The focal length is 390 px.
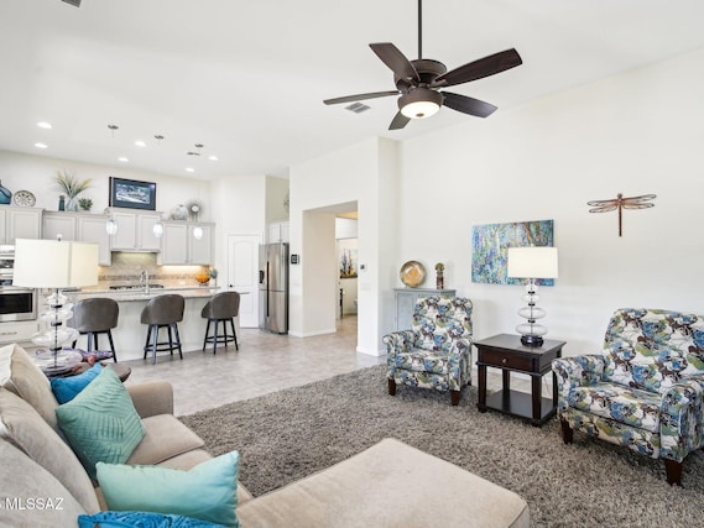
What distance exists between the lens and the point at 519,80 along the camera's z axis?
3964mm

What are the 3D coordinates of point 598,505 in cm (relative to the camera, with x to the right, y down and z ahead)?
(135, 132, 212)

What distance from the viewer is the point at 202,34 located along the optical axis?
3.20m

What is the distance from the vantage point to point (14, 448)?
2.92 feet

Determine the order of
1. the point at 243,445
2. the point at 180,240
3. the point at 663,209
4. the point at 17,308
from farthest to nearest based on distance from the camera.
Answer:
the point at 180,240, the point at 17,308, the point at 663,209, the point at 243,445

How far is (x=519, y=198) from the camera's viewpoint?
180 inches

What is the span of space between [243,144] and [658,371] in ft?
18.8

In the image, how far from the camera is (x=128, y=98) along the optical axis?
439 cm

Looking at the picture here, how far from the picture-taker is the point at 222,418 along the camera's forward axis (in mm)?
3287

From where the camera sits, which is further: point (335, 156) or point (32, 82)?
point (335, 156)

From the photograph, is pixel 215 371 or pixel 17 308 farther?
pixel 17 308

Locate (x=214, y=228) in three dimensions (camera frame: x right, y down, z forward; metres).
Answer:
(-3.00, -0.78, 8.44)

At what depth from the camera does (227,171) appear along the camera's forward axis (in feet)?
25.6

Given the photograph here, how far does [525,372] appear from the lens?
3251 millimetres

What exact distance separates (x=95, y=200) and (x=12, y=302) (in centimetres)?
225

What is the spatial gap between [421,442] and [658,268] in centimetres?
275

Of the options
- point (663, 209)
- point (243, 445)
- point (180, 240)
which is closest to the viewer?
point (243, 445)

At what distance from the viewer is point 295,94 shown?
4300 mm

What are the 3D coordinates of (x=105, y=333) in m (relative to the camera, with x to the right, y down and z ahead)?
(-3.11, 0.87, 4.88)

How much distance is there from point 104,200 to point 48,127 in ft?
7.37

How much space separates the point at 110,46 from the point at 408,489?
4.05 metres

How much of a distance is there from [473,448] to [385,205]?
12.0 ft

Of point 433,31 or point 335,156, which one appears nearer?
point 433,31
